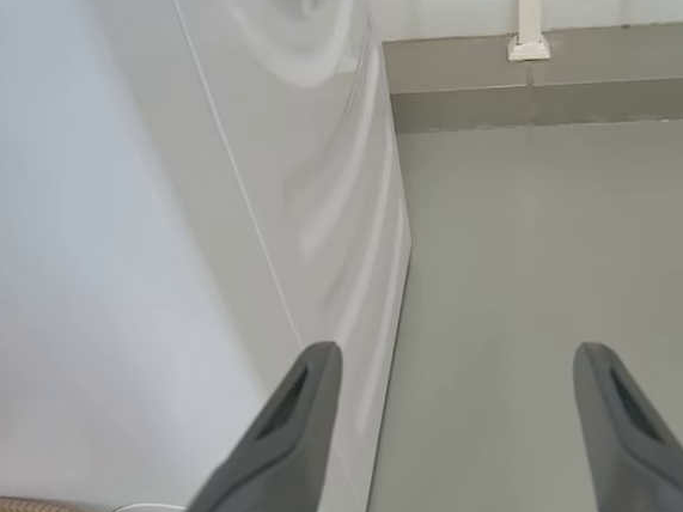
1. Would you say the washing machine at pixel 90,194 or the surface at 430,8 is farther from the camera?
the surface at 430,8
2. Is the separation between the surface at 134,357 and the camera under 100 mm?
nope
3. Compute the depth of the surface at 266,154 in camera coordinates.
315 mm
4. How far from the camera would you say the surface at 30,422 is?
346 mm
